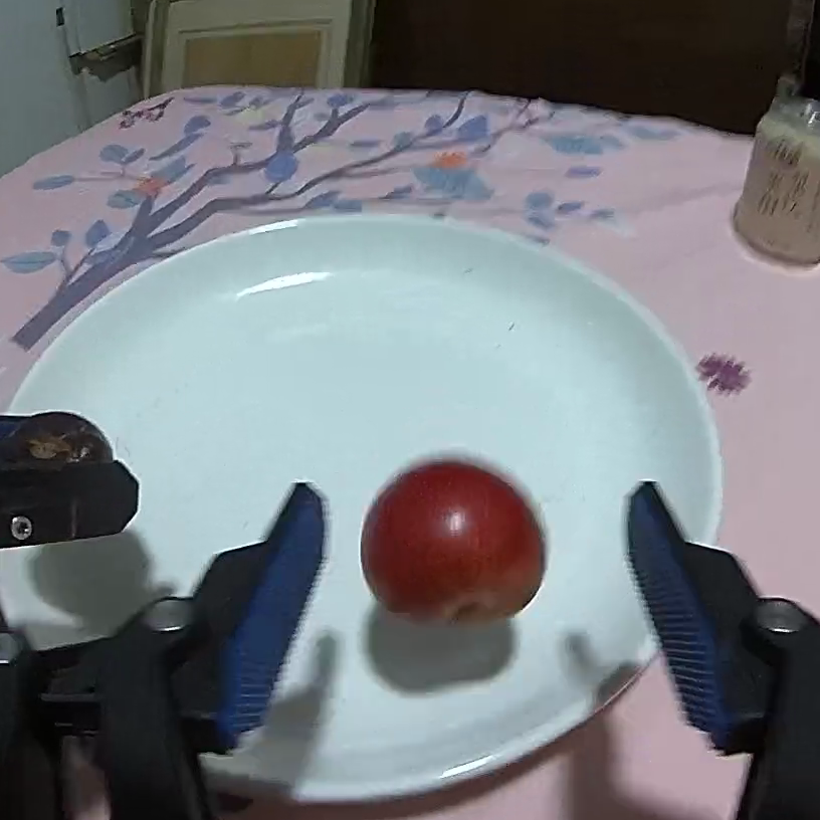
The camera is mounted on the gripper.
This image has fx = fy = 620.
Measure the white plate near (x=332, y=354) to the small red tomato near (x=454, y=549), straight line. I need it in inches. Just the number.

6.1

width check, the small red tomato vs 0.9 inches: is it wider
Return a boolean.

true

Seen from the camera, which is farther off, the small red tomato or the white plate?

white plate

